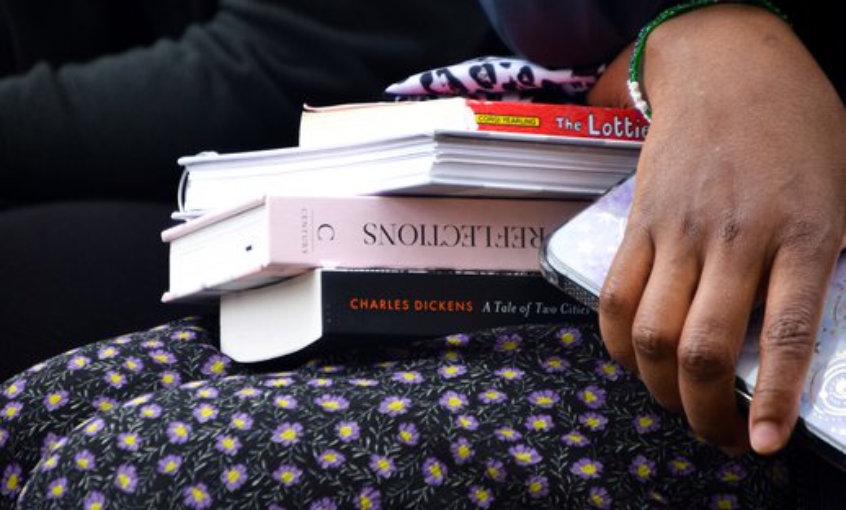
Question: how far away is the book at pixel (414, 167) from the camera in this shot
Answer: About 30.1 inches

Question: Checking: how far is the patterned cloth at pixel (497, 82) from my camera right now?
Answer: About 33.0 inches

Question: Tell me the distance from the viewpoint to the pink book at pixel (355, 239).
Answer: About 30.4 inches

